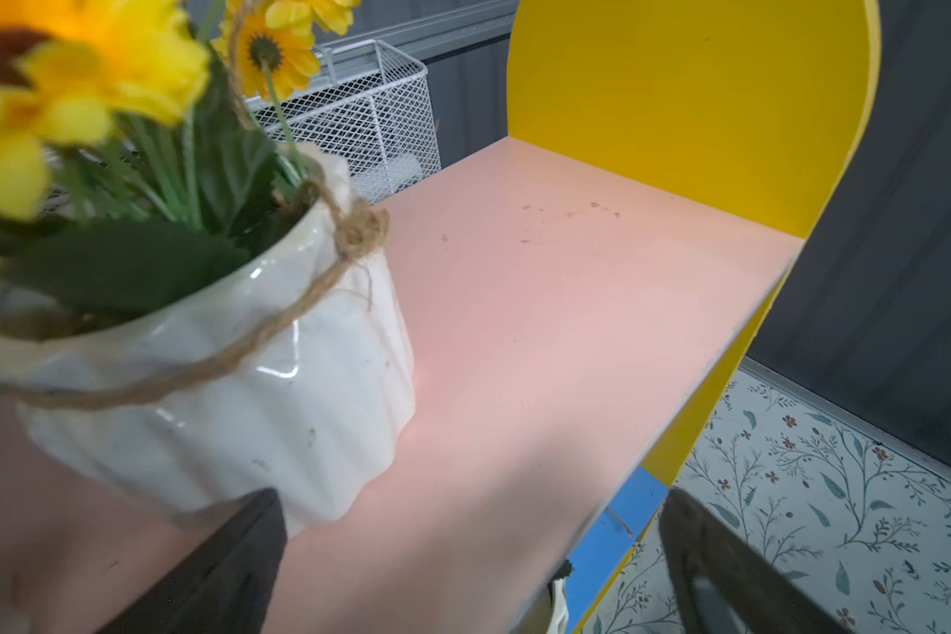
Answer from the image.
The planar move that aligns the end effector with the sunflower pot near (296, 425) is 4.4 centimeters left and 1.6 centimeters up.
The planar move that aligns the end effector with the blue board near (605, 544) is 11.7 centimeters right and 24.5 centimeters down.
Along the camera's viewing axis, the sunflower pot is 9.7 centimeters out.
